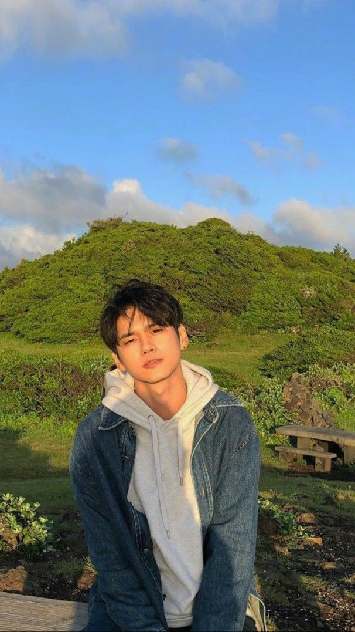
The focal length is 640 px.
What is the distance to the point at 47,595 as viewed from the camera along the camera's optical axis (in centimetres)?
380

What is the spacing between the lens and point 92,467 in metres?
2.19

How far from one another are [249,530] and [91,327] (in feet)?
79.3

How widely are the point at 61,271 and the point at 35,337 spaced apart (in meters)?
3.44

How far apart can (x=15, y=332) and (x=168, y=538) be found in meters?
26.7

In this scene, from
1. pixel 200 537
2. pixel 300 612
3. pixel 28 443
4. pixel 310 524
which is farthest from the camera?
pixel 28 443

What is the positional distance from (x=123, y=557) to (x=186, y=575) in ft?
0.72

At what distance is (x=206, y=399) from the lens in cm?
219

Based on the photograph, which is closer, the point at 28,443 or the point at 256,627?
the point at 256,627

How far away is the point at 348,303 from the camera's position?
24719mm

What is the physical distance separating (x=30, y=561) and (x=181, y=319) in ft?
9.52

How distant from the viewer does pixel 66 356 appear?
1473 centimetres

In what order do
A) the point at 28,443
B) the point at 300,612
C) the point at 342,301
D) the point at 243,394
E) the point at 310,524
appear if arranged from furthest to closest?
1. the point at 342,301
2. the point at 243,394
3. the point at 28,443
4. the point at 310,524
5. the point at 300,612

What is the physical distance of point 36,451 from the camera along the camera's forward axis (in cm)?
1038

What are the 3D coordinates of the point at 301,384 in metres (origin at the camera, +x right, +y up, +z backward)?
(2.50, -1.38, -12.94)

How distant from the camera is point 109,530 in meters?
2.16

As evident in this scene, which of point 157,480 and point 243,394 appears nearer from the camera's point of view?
point 157,480

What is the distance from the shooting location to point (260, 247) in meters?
28.3

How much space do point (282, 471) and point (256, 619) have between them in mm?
8113

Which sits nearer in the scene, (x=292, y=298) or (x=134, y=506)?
(x=134, y=506)

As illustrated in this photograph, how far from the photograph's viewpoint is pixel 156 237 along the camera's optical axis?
29.1m

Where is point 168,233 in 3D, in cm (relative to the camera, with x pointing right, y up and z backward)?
(-41, 376, -2917)

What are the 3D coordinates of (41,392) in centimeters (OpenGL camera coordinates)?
(-266, -149, -1259)
